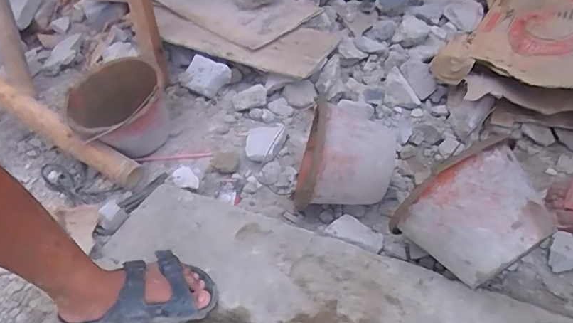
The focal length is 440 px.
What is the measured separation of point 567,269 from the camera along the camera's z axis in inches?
32.22

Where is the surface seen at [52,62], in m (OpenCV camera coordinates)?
(-0.819, -0.348, 1.550)

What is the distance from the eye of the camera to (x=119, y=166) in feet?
3.454

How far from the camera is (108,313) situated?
69.0cm

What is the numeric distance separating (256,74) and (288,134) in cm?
26.7

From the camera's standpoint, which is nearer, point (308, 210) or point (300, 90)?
point (308, 210)

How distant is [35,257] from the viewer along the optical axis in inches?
24.45

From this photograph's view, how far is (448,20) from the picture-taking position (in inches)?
58.99

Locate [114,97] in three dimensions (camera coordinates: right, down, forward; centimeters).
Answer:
(-44.7, -16.7, 115.2)

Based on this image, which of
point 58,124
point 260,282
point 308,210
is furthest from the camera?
point 58,124

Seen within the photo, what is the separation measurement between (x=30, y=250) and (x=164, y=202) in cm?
33.1

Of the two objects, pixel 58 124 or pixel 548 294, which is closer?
pixel 548 294

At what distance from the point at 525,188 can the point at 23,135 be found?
1.242m

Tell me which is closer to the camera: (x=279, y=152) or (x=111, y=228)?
(x=111, y=228)

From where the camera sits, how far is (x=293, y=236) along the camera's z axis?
83.7 cm

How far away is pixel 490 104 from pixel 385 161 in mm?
389

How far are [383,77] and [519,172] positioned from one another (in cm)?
66.5

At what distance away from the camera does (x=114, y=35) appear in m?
1.536

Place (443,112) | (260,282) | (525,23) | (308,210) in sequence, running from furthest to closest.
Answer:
(525,23), (443,112), (308,210), (260,282)

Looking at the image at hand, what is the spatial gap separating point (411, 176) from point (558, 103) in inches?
15.08

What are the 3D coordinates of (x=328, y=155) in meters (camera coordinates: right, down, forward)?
(0.076, -0.011, 0.796)

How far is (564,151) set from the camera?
1096 millimetres

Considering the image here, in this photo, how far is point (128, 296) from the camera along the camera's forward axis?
691mm
